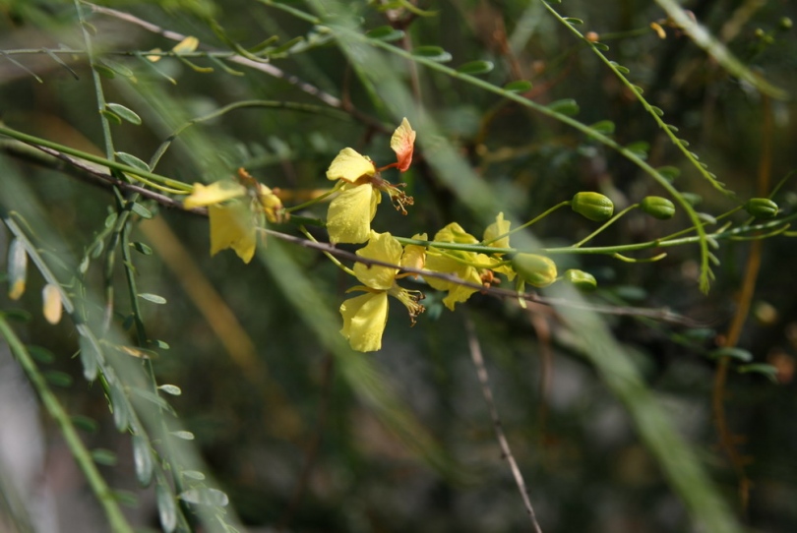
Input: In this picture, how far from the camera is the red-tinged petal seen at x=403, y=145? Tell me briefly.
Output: Its depth is about 0.190 m.
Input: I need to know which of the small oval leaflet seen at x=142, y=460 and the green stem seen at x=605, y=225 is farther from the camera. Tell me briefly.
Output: The green stem is the farther one.
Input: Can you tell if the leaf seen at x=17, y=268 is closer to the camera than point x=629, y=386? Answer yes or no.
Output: yes
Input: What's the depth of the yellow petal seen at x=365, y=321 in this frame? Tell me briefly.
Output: That's 0.186 m.
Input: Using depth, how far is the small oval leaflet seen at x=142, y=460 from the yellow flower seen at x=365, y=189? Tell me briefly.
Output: Best guess: 0.058 m.
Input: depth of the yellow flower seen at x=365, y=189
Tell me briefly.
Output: Estimated at 0.184 m.
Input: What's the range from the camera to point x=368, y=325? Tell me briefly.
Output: Roughly 0.186 m.
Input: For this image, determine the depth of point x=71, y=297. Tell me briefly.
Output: I'd estimate 0.174 m.
